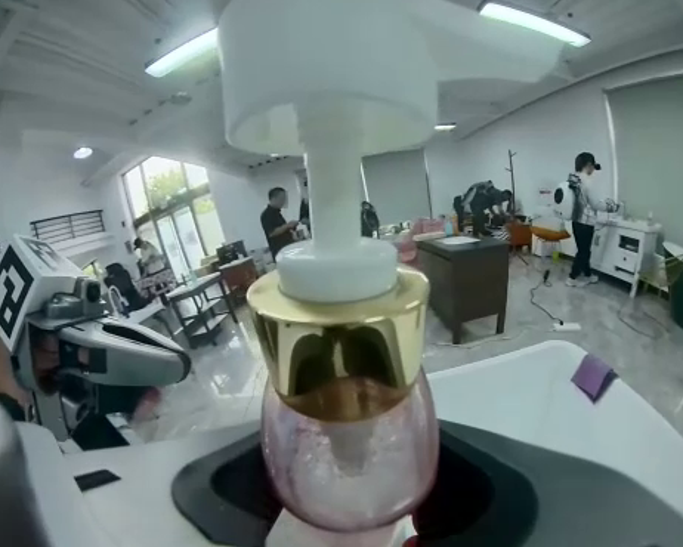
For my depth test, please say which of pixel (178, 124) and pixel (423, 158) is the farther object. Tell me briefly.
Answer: Pixel (423, 158), I'd say.
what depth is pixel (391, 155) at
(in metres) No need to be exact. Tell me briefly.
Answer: Estimated at 5.5 metres.
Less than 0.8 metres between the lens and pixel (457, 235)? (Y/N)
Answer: N
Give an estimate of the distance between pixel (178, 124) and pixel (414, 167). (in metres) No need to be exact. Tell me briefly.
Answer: My estimate is 5.2 metres.
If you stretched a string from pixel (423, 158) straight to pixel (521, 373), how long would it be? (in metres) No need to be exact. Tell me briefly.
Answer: Looks like 6.2 metres.
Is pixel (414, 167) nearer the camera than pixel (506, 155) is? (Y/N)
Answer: N
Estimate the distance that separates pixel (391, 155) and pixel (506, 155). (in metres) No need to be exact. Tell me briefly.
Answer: Just about 2.8 metres.
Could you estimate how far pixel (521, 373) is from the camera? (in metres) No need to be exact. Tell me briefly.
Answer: It's roughly 0.6 metres from the lens.
